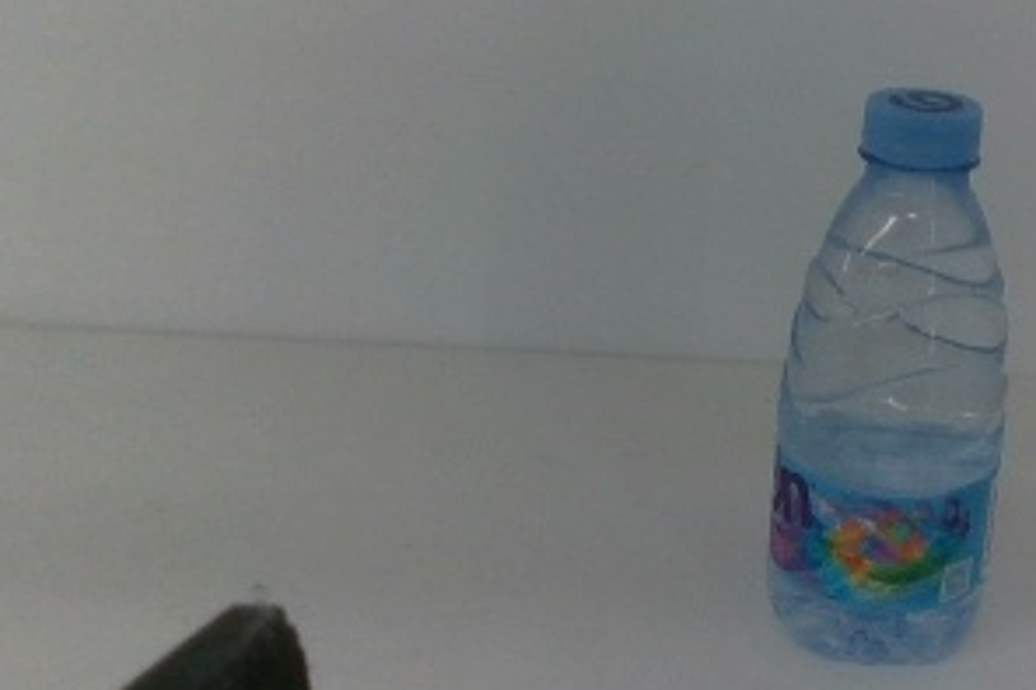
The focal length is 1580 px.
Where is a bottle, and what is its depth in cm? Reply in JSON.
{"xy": [890, 404], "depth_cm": 43.7}
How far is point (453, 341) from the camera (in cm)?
66.3
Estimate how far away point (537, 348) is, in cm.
66.5
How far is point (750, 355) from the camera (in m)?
0.668
